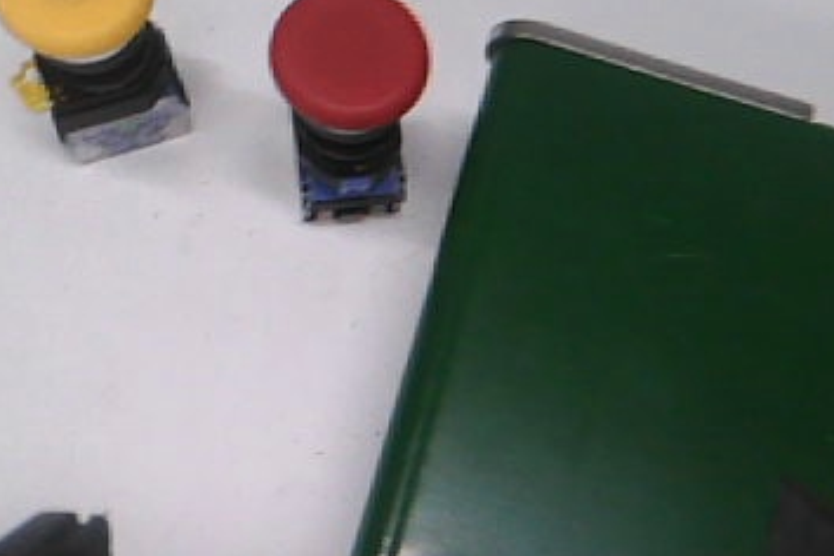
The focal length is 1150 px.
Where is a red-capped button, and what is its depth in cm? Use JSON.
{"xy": [349, 53], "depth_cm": 27.6}
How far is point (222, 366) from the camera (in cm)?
32.7
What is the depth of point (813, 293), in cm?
27.9
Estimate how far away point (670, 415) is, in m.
0.27
